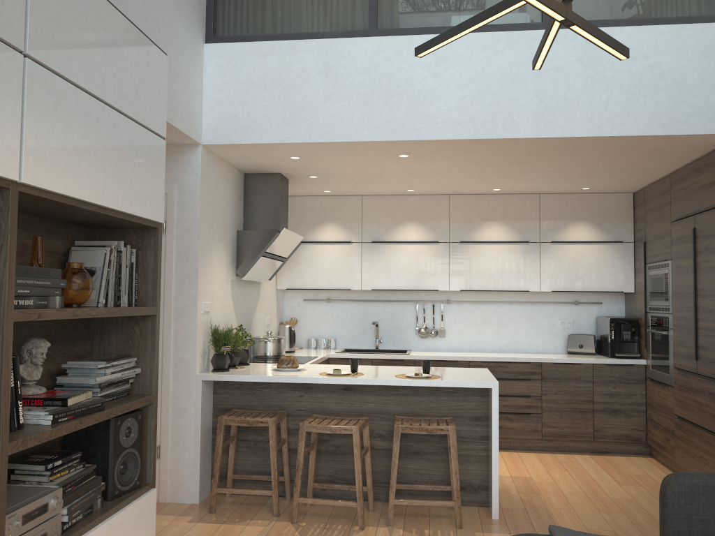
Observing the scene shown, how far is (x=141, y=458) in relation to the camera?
2.70m

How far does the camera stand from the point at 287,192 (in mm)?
5360

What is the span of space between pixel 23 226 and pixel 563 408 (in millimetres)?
4702

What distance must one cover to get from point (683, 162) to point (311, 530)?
145 inches

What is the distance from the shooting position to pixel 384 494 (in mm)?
4157

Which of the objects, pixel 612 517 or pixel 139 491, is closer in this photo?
pixel 139 491

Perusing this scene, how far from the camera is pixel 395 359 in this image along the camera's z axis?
5766 millimetres

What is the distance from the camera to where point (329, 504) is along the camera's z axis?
370 cm

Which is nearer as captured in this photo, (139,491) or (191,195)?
(139,491)

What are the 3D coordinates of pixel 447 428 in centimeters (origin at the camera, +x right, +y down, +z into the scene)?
(54, 97, 374)

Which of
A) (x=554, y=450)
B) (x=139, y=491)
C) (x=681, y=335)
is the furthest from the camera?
(x=554, y=450)

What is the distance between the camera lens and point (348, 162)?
470 centimetres

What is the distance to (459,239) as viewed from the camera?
6030mm

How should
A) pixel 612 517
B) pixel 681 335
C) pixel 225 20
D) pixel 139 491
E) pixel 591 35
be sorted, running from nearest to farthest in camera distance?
pixel 591 35 → pixel 139 491 → pixel 612 517 → pixel 225 20 → pixel 681 335

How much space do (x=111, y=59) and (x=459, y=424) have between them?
3019mm

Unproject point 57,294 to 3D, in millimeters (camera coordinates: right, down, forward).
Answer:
(-1047, 94, 2162)

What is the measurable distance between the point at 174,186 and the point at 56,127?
7.24 feet

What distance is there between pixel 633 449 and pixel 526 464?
1117mm

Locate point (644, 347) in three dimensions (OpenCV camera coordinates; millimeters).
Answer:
(2572, 717, 5556)

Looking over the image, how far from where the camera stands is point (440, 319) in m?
6.33

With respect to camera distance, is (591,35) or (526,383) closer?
(591,35)

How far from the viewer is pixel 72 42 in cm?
211

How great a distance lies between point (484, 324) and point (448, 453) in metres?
2.44
